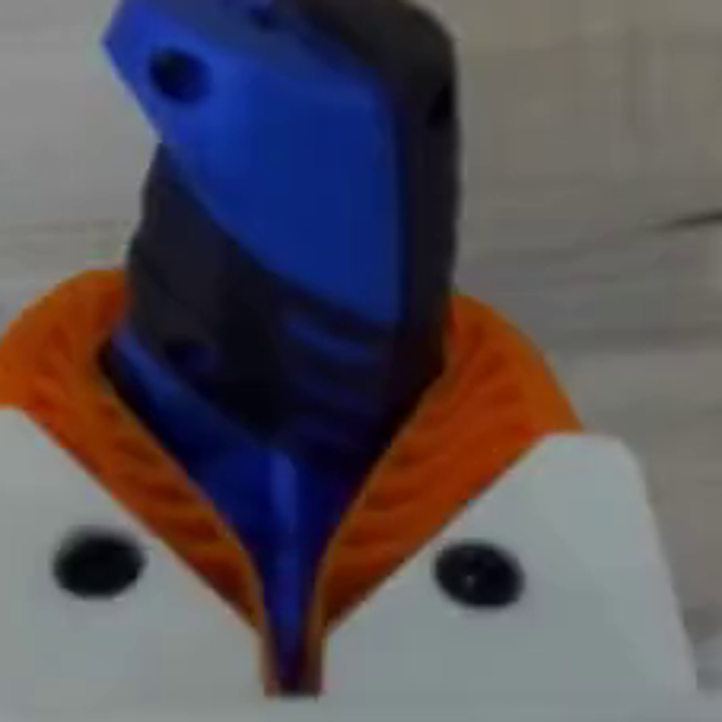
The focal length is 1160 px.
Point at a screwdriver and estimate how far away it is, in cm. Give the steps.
Pixel: (287, 189)
Edge pixels: (115, 331), (446, 327)
Span in the image = sqrt((446 - 115)^2 + (331 - 327)^2) = 331 px
Physical span: about 5.0 cm
Depth = focal length * physical span / span in the image = 1160 * 5.0 / 331 = 17.5 cm
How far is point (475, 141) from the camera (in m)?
0.28
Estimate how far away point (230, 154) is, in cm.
16.4
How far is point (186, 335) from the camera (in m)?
0.17
